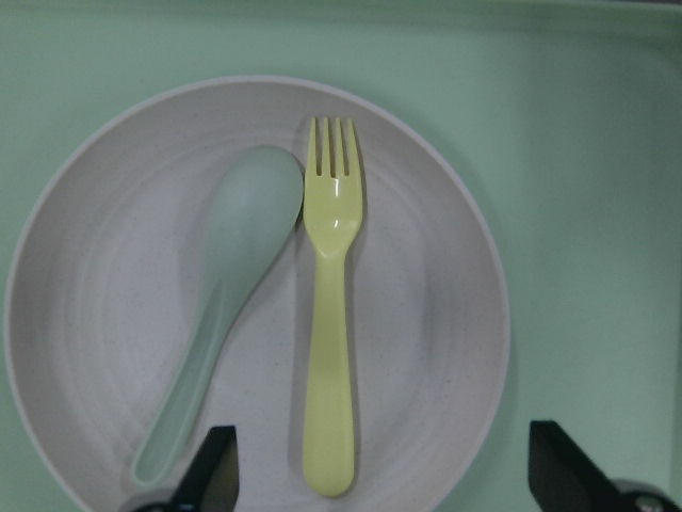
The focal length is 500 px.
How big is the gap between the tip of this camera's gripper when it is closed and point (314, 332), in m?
0.07

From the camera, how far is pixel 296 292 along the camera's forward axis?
0.22 m

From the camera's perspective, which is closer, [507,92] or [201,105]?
[201,105]

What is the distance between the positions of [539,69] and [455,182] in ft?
0.25

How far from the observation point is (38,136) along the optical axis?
0.717 ft

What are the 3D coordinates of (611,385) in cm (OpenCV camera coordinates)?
(12.2, 5.8, 22.5)

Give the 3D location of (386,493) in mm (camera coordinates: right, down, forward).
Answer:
(20, 105, 222)

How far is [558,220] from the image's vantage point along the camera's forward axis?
22.2 cm

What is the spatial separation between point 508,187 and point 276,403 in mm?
142

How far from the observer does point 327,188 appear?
20.8cm

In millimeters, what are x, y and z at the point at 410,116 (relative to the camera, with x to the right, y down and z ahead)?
(30, -63, 221)

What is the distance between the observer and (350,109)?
0.20 meters

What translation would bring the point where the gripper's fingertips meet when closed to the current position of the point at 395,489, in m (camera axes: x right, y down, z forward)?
(0.012, 0.045, 0.060)

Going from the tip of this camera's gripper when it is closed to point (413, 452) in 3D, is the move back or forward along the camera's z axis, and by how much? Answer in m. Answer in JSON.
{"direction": "forward", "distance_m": 0.062}

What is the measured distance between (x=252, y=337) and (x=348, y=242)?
0.06 metres

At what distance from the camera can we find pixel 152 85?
21.8 centimetres

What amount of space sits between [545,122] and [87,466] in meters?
0.25

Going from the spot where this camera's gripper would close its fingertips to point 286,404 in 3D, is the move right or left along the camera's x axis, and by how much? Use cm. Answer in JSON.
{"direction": "left", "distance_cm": 3.7}

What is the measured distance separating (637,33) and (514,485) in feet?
0.69

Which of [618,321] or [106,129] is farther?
[618,321]

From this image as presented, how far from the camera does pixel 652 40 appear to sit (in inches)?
8.69

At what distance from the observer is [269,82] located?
191 millimetres

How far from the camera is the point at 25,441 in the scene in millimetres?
222

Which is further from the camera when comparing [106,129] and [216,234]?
[216,234]

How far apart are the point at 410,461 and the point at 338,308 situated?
3.06 inches
